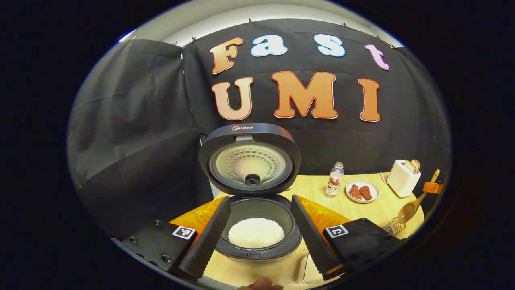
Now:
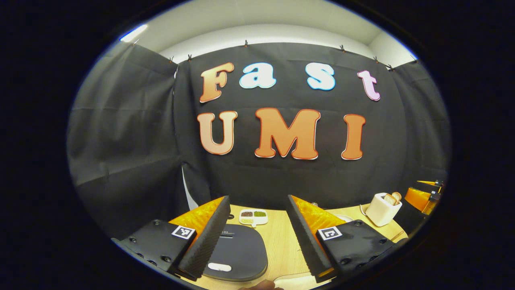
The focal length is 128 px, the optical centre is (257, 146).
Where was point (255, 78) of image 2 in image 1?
[266, 47]
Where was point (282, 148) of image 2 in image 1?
[301, 107]
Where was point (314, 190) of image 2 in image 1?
[336, 151]
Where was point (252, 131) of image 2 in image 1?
[270, 93]
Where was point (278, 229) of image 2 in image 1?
[303, 193]
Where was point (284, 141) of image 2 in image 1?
[303, 101]
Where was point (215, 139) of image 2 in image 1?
[233, 105]
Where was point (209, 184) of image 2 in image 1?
hidden
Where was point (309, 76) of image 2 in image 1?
[319, 45]
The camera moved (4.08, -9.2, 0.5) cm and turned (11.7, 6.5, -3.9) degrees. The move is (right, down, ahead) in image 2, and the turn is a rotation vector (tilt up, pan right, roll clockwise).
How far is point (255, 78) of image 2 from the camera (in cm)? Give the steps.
Same point in image 1: (266, 47)
Lens distortion: too large to triangulate
Estimated depth: about 70.8 cm
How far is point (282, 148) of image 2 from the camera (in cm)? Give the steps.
Same point in image 1: (301, 107)
Lens distortion: too large to triangulate
Estimated depth: about 69.9 cm
